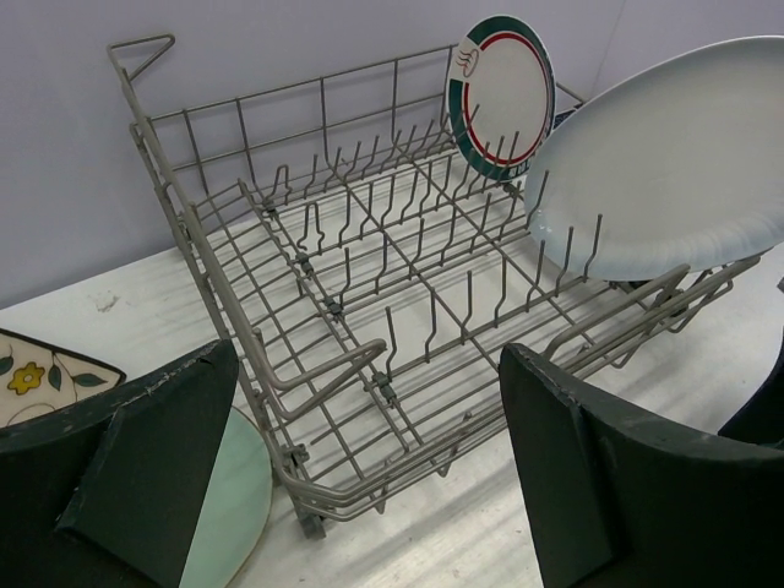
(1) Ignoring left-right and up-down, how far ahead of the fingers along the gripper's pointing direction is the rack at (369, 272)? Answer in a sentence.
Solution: In the gripper's forward direction, the gap from the tips to the rack measures 31.8cm.
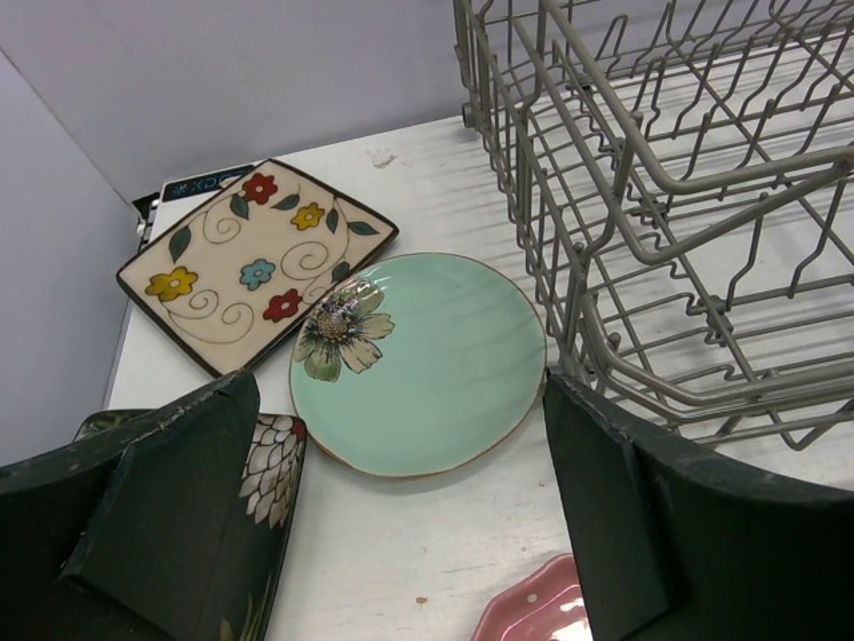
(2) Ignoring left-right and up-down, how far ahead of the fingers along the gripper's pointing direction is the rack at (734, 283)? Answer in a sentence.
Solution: In the gripper's forward direction, the gap from the tips to the rack measures 19.1cm.
